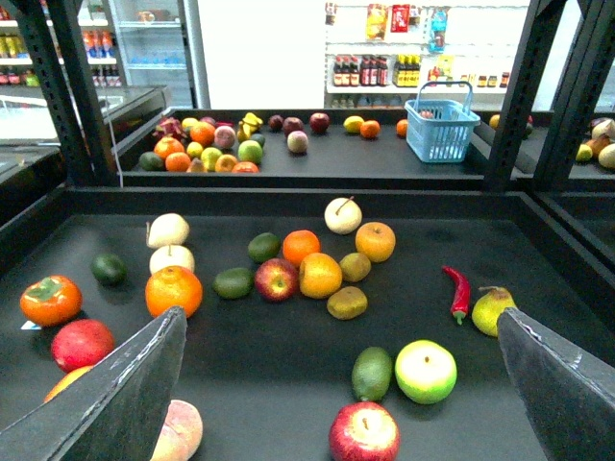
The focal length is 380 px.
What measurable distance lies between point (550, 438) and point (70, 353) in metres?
0.616

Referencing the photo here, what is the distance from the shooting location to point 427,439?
1.622 feet

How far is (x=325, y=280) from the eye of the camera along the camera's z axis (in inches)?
27.43

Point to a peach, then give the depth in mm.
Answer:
(178, 430), 442 mm

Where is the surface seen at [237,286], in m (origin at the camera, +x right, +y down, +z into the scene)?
(-0.129, 0.095, 0.706)

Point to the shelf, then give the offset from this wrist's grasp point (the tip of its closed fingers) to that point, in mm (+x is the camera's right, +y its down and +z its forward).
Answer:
(538, 250), offset (516, 11, 761)

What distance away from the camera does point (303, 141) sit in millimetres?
1427

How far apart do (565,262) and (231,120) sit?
1430mm

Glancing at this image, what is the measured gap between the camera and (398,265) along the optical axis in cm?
81.3

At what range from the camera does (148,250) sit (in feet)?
2.827

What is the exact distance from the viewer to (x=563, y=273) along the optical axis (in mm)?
782

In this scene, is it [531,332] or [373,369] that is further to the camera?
[373,369]

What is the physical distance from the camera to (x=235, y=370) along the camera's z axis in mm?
587

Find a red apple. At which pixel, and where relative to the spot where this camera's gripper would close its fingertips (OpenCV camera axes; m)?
(364, 433), offset (0.057, 0.205, 0.335)

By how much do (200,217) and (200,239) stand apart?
106mm

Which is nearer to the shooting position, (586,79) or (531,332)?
(531,332)

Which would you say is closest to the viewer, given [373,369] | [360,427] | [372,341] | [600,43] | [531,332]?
[531,332]

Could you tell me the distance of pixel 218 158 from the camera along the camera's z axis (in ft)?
4.106

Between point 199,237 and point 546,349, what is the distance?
0.885 m

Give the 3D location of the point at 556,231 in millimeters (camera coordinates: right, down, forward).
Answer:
(535, -7, 815)
